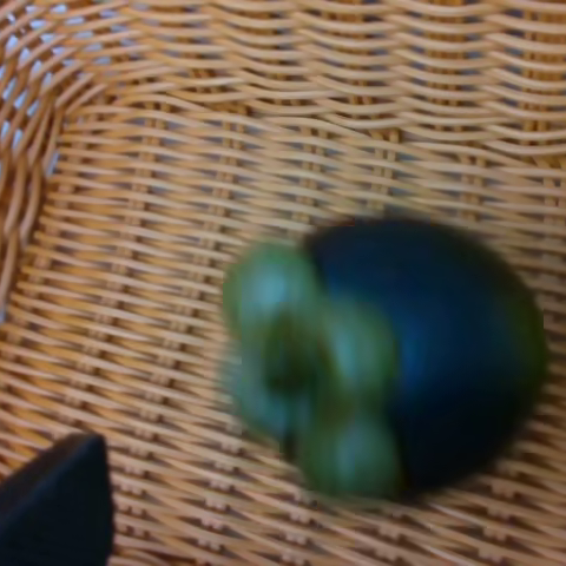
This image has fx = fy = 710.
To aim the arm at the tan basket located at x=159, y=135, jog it 6.2 cm to the left and 3.5 cm up.
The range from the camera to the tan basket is 21.4 cm.
